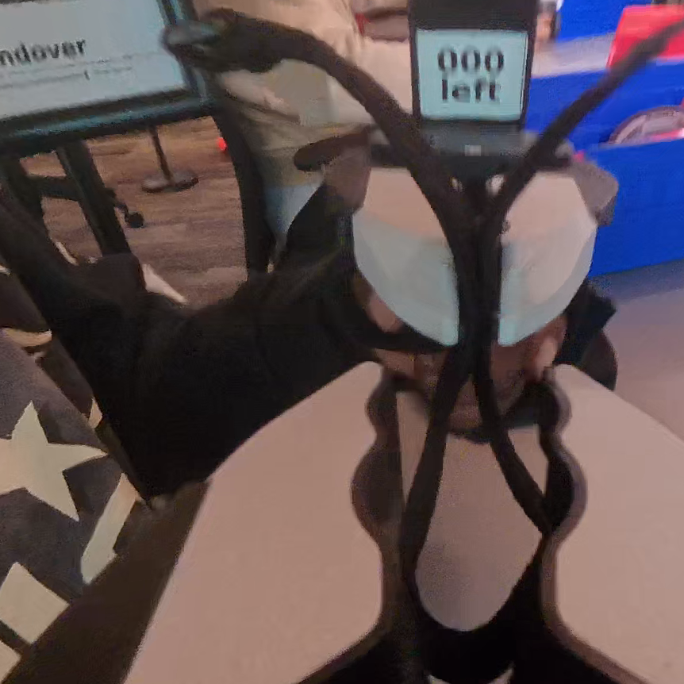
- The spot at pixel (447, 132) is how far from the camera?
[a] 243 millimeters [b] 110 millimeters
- [a]
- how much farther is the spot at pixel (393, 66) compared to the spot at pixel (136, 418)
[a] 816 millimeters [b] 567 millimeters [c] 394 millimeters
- [b]
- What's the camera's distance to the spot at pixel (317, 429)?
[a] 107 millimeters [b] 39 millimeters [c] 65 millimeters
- [a]
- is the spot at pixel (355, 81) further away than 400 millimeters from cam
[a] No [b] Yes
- [a]
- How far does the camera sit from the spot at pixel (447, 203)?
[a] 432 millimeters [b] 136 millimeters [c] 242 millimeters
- [b]
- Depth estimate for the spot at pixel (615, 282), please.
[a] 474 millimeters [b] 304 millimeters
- [a]
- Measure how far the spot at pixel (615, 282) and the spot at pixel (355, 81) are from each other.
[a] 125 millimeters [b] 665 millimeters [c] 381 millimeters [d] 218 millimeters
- [c]
